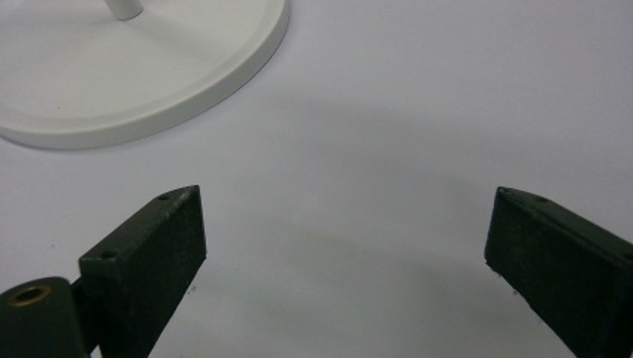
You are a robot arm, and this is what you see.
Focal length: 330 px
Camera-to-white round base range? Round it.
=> The depth is 17 cm.
